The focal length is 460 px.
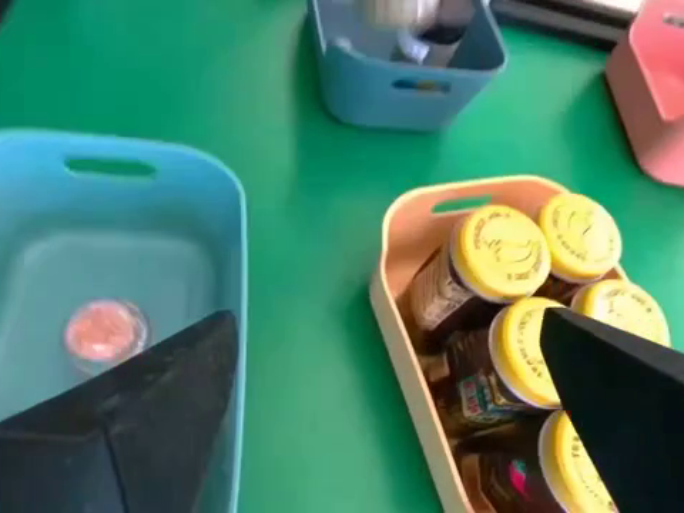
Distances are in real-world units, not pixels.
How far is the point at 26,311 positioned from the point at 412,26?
315 mm

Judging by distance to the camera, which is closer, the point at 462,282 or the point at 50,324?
the point at 462,282

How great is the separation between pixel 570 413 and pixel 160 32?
429 mm

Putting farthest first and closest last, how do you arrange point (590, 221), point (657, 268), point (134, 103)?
point (657, 268)
point (134, 103)
point (590, 221)

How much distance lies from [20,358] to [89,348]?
79 millimetres

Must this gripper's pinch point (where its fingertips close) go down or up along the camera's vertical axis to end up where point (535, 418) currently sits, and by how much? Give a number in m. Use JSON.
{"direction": "down", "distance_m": 0.055}

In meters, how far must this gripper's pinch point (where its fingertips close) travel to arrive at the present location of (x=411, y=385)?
0.17

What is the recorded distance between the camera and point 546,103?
481 millimetres

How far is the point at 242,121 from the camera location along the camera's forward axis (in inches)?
14.59

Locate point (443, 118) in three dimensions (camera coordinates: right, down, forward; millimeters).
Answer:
(87, -117, 393)

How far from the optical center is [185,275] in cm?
29.5

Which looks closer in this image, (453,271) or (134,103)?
(453,271)

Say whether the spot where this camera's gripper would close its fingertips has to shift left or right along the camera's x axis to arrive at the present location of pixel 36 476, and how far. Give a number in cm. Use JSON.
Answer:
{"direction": "left", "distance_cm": 4.1}

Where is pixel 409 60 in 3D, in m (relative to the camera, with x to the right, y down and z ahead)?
(0.052, -0.150, 0.353)

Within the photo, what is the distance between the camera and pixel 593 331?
0.292 feet

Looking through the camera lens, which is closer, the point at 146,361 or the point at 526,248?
the point at 146,361

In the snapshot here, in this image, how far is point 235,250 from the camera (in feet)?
0.81

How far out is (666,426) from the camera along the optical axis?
7.1 cm

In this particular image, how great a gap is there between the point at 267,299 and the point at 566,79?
0.43 meters

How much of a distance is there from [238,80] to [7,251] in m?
0.22

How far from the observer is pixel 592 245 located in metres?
0.24

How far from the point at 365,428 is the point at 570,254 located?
153 mm

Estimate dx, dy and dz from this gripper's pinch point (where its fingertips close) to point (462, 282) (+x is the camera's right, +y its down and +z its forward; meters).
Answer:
(0.049, -0.005, 0.119)

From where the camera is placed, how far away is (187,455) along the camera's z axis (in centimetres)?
7.9

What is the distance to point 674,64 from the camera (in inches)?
21.16

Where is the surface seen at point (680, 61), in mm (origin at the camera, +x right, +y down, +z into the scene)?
(396, -228, 535)

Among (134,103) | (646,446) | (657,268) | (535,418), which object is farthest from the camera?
(657,268)
